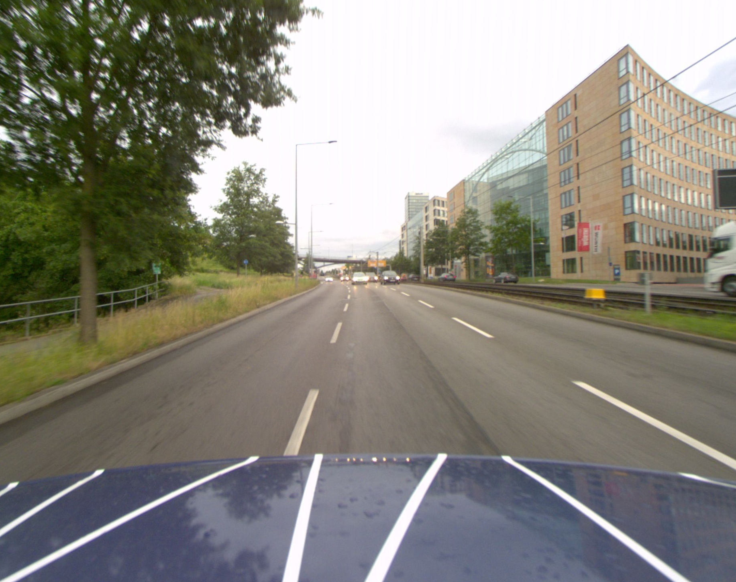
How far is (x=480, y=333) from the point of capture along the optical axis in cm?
918

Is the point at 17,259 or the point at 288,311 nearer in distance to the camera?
the point at 288,311

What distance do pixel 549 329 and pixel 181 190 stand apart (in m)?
9.28

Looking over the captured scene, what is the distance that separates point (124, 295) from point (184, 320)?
31.6 feet

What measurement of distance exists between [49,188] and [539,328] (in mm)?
12531

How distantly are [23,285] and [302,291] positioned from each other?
1673 centimetres

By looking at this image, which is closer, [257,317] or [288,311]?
[257,317]

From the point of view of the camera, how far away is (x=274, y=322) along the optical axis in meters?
11.6

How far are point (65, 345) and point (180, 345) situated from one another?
7.05 feet

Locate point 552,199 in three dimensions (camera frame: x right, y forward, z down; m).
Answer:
(29.49, 64.00, -15.22)

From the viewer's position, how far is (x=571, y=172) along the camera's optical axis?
59.0 m

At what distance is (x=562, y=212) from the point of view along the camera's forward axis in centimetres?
6155

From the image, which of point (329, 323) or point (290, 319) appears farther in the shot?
point (290, 319)

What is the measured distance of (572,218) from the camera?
196 feet

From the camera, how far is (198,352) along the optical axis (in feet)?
24.1

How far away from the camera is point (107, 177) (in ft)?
20.3

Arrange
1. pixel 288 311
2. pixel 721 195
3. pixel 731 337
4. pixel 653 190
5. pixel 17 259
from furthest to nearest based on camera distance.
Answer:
pixel 653 190 > pixel 721 195 > pixel 17 259 > pixel 288 311 > pixel 731 337

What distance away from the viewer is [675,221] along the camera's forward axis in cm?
5757

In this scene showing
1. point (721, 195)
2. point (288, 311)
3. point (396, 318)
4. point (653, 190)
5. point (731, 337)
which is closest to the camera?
point (731, 337)

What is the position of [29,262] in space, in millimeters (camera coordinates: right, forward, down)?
(-19243, 18196, -1591)

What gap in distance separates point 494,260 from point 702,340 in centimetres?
5780

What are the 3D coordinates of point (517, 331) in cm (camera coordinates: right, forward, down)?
(343, 930, 95)

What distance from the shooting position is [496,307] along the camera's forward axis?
14.3m
